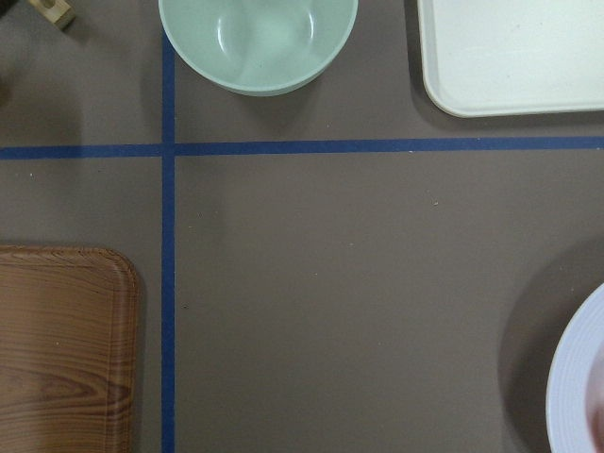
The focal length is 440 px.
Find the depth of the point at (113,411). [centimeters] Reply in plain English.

Its depth is about 32.7 cm.

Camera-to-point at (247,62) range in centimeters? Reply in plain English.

It's 34.4 cm away.

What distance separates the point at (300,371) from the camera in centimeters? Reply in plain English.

I'd estimate 33.9 cm.

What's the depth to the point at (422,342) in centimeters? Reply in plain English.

It's about 33.9 cm away.

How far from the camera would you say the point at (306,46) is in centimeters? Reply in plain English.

Depth: 34.0 cm.

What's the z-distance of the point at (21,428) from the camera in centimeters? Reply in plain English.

Looks like 32.3 cm.

